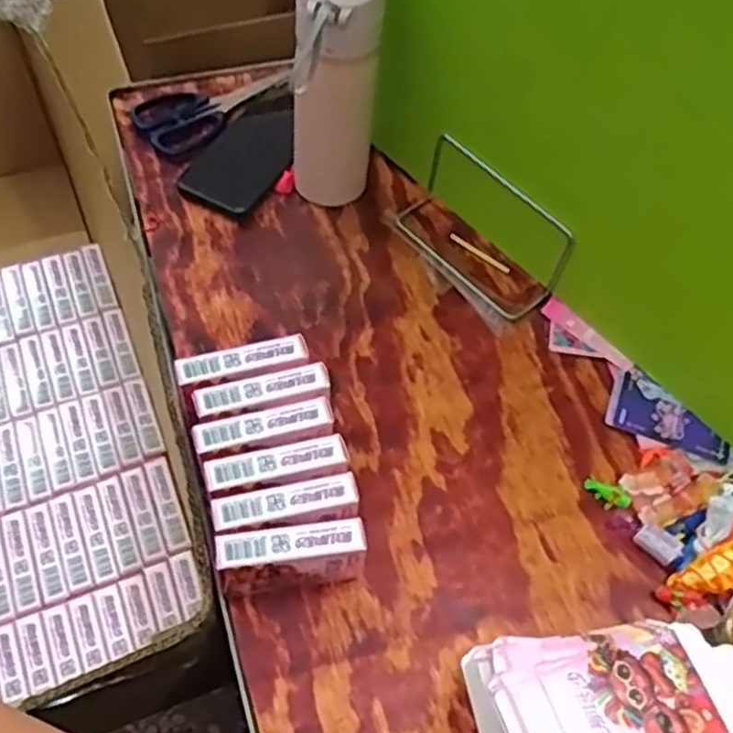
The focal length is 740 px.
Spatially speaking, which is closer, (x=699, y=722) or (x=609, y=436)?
(x=699, y=722)

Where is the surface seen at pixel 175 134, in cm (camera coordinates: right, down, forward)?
(-18.6, -22.4, 71.8)

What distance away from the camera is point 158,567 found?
606 mm

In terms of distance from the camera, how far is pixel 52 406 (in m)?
0.686

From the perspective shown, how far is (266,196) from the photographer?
683mm

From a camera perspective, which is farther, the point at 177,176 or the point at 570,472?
the point at 177,176

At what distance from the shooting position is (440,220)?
27.21 inches

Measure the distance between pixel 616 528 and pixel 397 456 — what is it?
0.543 feet

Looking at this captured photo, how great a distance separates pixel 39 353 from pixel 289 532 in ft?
1.321

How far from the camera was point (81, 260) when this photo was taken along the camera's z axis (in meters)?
0.784

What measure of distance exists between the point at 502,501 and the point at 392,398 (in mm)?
116

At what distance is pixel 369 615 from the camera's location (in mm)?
488

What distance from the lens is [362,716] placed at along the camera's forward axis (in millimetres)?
453

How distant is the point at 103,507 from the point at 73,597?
0.265ft

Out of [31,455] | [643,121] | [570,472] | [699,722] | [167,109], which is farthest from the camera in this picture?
[643,121]

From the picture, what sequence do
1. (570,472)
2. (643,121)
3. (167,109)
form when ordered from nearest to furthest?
(570,472), (167,109), (643,121)

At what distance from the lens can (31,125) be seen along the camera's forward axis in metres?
0.890

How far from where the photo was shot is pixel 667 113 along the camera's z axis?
2.739 ft

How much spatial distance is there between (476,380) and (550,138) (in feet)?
1.156

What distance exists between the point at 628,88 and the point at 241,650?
684 mm

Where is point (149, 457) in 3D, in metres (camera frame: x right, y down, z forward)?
(-0.199, 0.083, 0.661)

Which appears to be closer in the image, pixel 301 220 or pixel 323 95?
pixel 323 95

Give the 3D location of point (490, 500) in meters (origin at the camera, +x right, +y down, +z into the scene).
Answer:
(0.090, 0.098, 0.541)
